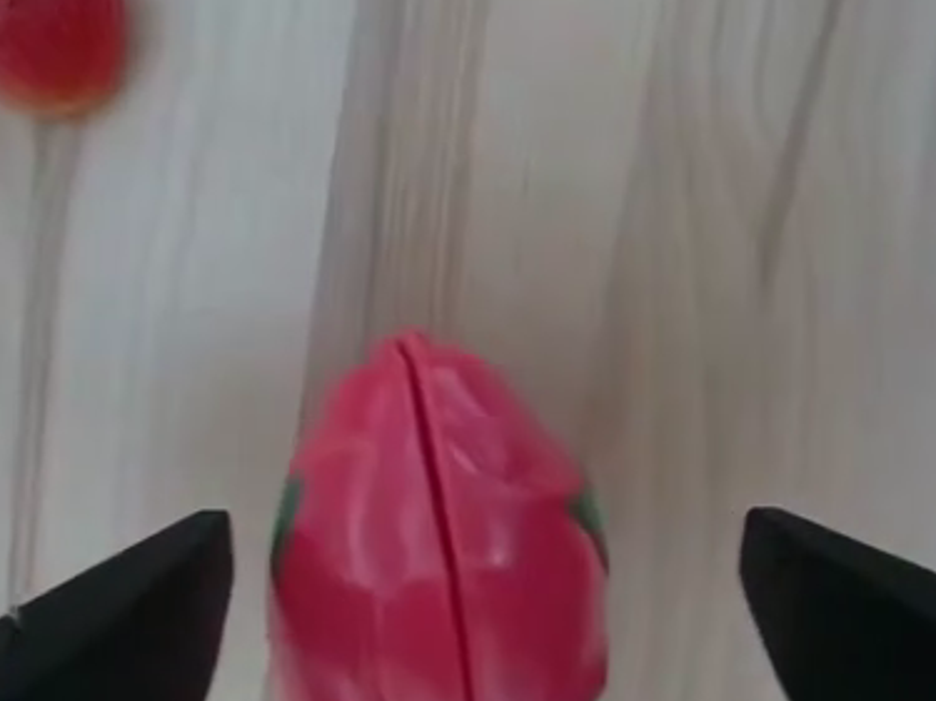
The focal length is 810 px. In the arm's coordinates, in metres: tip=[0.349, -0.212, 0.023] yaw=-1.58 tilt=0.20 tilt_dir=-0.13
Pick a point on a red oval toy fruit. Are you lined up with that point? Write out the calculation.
Red oval toy fruit: pixel (440, 589)
Going straight down, the gripper lands at: (495, 553)
Gap right in the picture ≈ -0.009 m
Gap up in the picture ≈ 0.003 m
Picture right, in the arm's axes = (cos(yaw), sin(yaw)) = (cos(-1.58), sin(-1.58)) = (-0.009, -1.000)
Picture up, in the arm's axes = (-sin(yaw), cos(yaw)) = (1.000, -0.009)
Move = gap right × picture right + gap up × picture up = -0.009 × (-0.009, -1.000) + 0.003 × (1.000, -0.009) = (0.003, 0.009) m
Target = tip + move = (0.349, -0.212) + (0.003, 0.009) = (0.352, -0.203) m
Length of the move = √(0.003² + 0.009²) = 0.009 m
Lined up (within 0.02 m)? 0.009 < 0.02, so yes
